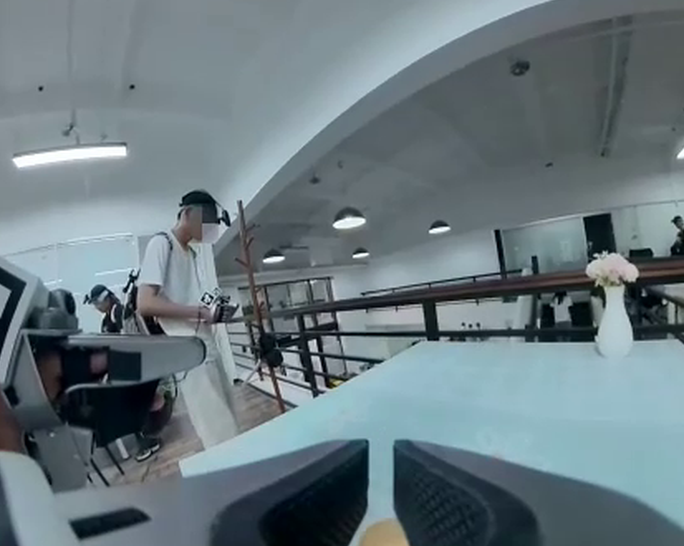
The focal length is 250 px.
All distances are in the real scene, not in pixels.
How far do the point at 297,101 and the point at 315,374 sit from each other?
2286 millimetres

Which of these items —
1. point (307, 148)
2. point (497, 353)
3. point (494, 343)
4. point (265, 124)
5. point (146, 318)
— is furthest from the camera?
point (265, 124)

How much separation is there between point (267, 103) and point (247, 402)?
125.68 inches

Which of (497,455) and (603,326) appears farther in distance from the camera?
(603,326)

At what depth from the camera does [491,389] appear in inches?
19.06

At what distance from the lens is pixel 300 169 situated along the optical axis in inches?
83.78

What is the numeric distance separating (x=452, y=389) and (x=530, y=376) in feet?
0.691

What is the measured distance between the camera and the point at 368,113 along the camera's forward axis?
4.930ft

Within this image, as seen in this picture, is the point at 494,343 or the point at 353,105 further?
the point at 353,105

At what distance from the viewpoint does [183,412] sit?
8.130 feet

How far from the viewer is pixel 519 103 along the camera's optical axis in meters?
2.938

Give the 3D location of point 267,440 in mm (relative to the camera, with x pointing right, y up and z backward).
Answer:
(-174, -357, -464)

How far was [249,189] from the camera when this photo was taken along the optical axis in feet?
8.619

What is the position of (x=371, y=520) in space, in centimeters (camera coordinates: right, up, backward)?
(2.7, -30.2, -21.6)

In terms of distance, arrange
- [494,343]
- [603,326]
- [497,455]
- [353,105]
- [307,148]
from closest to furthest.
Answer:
[497,455]
[603,326]
[494,343]
[353,105]
[307,148]

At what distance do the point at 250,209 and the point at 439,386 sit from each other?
275.5 centimetres

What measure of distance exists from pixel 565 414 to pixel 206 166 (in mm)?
4779

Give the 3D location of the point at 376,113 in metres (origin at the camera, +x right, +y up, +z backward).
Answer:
(0.195, 1.030, -1.504)

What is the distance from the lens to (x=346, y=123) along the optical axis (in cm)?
158.9

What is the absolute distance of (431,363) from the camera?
30.28 inches

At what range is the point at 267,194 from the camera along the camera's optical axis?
2.489 m

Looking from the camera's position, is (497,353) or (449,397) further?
(497,353)

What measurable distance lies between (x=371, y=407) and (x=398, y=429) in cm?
12.6
